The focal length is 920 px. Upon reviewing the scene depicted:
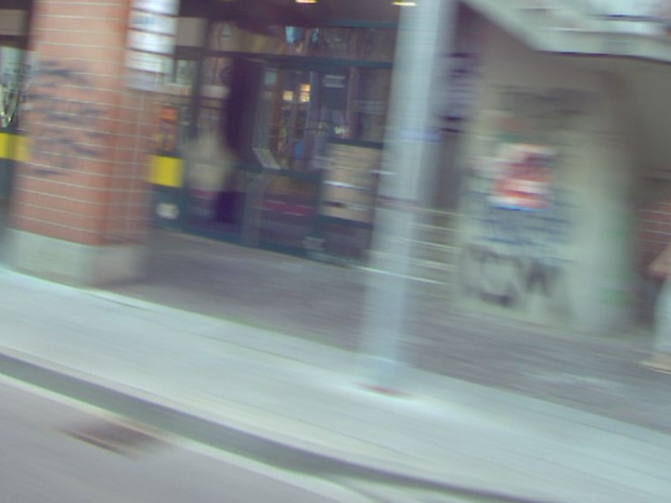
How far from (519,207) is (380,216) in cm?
239

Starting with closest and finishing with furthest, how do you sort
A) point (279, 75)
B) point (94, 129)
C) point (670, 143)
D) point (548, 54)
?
point (548, 54)
point (94, 129)
point (670, 143)
point (279, 75)

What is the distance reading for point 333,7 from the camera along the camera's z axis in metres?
13.5

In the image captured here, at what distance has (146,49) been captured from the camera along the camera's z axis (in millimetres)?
8311

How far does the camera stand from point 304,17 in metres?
14.8

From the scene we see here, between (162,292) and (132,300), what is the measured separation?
47 cm

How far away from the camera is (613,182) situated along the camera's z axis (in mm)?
8655

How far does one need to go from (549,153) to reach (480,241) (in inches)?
43.2

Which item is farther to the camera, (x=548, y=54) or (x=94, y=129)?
(x=94, y=129)

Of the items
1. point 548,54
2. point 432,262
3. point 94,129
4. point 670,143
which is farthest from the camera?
point 432,262

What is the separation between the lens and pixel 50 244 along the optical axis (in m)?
8.48

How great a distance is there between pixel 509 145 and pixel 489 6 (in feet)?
5.39

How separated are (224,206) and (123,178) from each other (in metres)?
5.68

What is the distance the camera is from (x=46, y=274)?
8499 mm

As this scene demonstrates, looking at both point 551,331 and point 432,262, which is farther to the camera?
point 432,262

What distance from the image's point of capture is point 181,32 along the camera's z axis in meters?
13.0

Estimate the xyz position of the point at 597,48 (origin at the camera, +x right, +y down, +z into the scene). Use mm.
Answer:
(2117, -1583, 7376)

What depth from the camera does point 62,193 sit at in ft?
27.6

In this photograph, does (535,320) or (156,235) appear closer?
(535,320)

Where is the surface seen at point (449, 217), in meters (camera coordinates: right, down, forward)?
(1.35, -0.40, 10.96)

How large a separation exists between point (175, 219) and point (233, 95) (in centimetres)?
433

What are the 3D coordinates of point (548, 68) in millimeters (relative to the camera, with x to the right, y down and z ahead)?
(2057, -1709, 8795)

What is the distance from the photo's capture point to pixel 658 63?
728 centimetres
